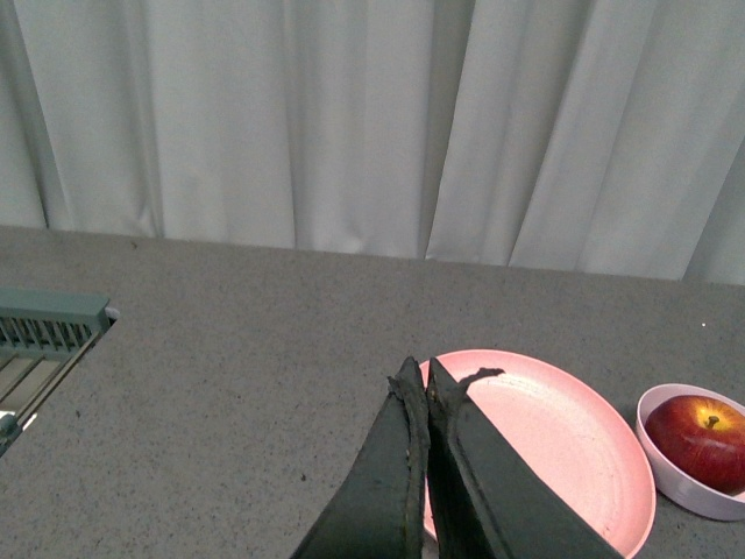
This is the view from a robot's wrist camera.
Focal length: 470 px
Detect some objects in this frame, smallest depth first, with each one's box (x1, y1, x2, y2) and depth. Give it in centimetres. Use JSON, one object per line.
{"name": "red apple", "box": [645, 395, 745, 495], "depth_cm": 37.0}
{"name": "white bowl", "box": [636, 384, 745, 521], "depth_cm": 37.8}
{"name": "pink plate", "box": [438, 349, 655, 558], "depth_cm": 42.9}
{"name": "white curtain", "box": [0, 0, 745, 284], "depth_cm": 59.2}
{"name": "green dish rack", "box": [0, 288, 112, 457], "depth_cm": 60.1}

